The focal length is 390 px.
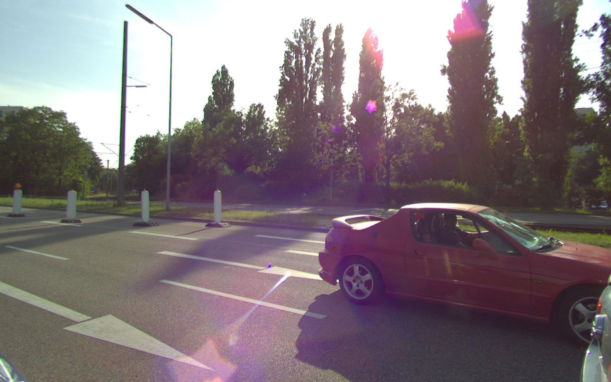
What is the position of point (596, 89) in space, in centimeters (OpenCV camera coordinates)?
(2294, -782, 2987)

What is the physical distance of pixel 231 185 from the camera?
4306cm

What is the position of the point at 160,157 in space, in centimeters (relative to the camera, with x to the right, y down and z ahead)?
(-2091, -469, 5564)

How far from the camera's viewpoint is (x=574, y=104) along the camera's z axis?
35807 mm

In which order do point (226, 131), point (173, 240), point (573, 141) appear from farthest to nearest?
point (226, 131)
point (573, 141)
point (173, 240)

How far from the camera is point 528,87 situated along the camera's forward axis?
38660 millimetres

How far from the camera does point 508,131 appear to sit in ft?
205

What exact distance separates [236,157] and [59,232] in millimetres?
31690

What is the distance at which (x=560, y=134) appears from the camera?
35.7m

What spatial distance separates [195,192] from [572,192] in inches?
1636

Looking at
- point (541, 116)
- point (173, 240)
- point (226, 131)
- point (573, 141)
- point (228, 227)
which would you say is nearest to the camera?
point (173, 240)

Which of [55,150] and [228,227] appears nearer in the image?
[228,227]

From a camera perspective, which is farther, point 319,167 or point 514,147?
point 514,147

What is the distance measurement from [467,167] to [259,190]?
926 inches

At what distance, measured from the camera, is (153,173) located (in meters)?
60.3

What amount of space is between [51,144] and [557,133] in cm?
6158

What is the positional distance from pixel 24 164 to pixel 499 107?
66.9 meters

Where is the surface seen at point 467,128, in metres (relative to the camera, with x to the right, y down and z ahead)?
(17.64, -6.59, 41.65)

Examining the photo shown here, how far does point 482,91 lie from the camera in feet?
153

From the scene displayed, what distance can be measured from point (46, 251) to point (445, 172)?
51.8 meters

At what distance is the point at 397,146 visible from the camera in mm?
30283

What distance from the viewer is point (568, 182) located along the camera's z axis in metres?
37.2

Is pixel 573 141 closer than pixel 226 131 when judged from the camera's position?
Yes
